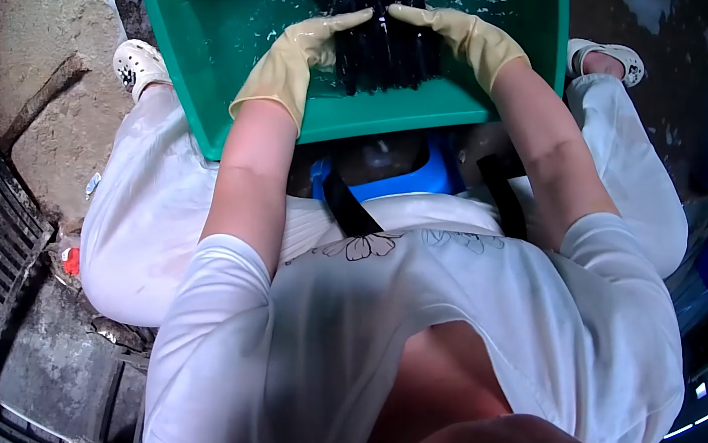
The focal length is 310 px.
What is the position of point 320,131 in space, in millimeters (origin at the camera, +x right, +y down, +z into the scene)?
(-44, -119, 397)

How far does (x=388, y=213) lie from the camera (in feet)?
1.056

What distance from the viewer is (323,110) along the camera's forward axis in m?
0.428

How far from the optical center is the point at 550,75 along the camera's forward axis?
32.0 centimetres

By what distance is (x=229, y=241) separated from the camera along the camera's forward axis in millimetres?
233

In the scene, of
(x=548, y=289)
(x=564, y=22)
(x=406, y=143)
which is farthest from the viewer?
(x=406, y=143)

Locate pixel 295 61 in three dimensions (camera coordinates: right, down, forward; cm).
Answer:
(-7.5, -20.6, 35.8)

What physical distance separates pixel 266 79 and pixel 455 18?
0.265m

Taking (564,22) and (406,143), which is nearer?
(564,22)

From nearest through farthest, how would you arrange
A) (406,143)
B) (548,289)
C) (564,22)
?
(548,289)
(564,22)
(406,143)

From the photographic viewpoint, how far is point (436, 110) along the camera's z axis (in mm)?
382

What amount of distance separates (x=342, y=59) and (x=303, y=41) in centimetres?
6.6

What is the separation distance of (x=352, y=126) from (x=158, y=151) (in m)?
0.264

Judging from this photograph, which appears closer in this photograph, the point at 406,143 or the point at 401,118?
the point at 401,118

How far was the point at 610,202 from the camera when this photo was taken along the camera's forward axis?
0.718ft

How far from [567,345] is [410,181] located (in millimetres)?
432

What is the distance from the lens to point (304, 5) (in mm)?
354

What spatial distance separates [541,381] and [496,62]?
34.7 cm

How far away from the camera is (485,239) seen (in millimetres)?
248

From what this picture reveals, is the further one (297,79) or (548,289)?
(297,79)

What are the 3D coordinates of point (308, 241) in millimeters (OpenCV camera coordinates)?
(-54, 23, 362)

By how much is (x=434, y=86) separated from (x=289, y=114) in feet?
0.736

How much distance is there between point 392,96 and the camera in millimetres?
430
